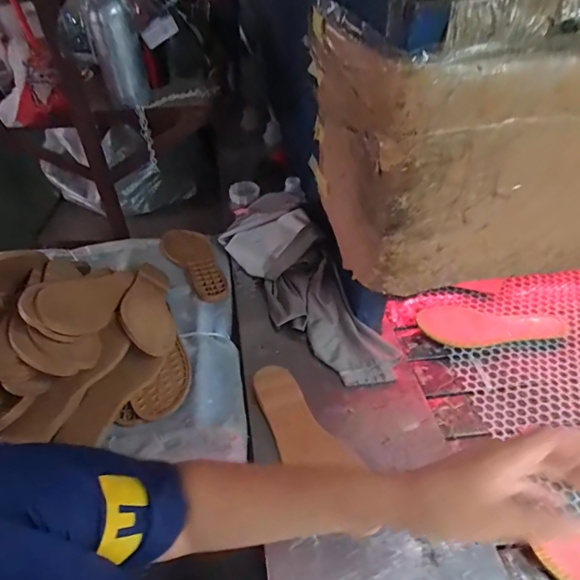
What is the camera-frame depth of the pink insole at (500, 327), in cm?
65.1
